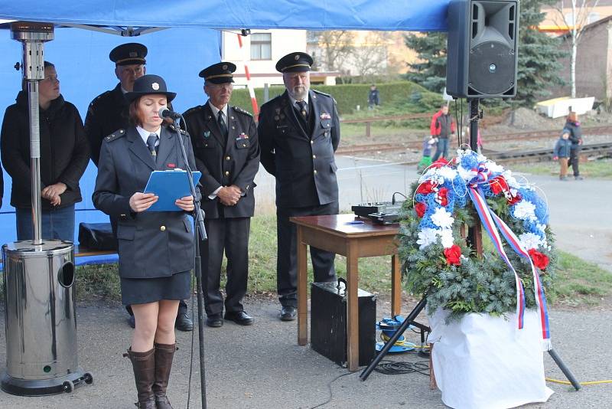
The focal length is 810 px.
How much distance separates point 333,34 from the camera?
46.0 metres

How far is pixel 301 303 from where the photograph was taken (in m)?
5.98

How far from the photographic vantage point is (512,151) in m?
24.4

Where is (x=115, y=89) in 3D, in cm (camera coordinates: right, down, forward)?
(-149, -89, 631)

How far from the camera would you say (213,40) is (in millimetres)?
8391

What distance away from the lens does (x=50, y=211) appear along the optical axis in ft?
18.9

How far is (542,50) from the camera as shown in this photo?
1205 inches

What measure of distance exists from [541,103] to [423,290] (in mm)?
33176

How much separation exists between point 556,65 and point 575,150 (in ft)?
42.8

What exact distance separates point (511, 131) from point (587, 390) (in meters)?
28.5

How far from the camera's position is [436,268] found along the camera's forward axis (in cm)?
479

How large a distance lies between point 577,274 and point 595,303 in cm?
99

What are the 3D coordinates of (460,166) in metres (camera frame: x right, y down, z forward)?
(0.94, -0.23, 4.95)

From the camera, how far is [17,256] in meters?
4.79

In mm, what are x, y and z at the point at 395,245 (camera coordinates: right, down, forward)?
(587, 267, 5297)

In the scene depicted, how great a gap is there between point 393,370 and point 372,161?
18.0 metres

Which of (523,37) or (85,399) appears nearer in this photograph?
(85,399)

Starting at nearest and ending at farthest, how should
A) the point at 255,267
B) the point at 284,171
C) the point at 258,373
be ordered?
the point at 258,373 < the point at 284,171 < the point at 255,267

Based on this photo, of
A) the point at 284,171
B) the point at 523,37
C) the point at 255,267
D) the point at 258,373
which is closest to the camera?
the point at 258,373

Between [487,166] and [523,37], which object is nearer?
[487,166]

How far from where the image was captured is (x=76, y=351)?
16.5 ft

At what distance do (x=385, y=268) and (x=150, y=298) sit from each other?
14.3 feet
